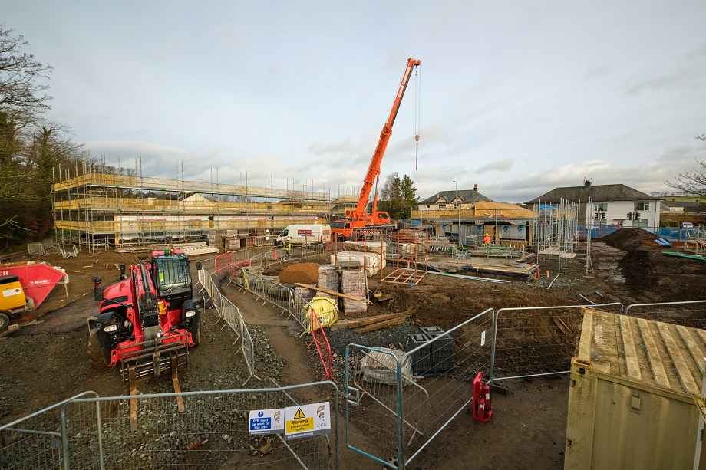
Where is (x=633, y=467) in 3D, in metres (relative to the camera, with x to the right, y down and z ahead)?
(3.10, 2.57, 3.16)

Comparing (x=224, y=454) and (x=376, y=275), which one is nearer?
(x=224, y=454)

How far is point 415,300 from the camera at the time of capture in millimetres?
11891

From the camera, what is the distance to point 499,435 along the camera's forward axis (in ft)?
16.2

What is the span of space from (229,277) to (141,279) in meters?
9.51

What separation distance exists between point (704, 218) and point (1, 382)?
66.5 meters

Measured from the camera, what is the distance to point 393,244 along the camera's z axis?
22719 mm

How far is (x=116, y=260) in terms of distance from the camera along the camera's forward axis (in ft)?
68.6

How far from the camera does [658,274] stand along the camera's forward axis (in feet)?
47.4

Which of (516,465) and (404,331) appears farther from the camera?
(404,331)

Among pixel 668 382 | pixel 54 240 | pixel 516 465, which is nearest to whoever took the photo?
pixel 668 382

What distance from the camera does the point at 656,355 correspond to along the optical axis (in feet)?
11.2

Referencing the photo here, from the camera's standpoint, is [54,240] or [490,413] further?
[54,240]

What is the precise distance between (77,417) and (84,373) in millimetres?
2168

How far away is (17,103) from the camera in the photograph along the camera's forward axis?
16.2m

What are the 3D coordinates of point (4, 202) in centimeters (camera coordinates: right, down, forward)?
(-2229, -211, 1828)

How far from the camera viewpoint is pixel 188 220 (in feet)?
91.6

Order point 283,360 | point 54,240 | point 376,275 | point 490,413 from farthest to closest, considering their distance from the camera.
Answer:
point 54,240 > point 376,275 > point 283,360 > point 490,413

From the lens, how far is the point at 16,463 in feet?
12.8

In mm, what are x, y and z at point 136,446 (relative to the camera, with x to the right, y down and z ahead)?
(-3579, 3496, 4723)

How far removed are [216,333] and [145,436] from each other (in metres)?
4.35

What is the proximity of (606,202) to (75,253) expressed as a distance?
66.7 m

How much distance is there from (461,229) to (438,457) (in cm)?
3033
